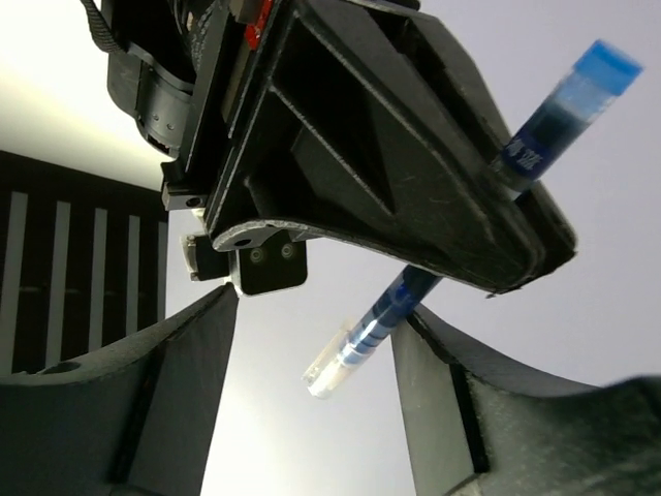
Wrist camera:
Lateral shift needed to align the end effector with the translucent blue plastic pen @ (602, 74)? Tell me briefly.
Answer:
5.1 cm to the right to line up with the translucent blue plastic pen @ (602, 74).
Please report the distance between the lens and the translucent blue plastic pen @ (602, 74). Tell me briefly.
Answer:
Depth: 6.6 cm.
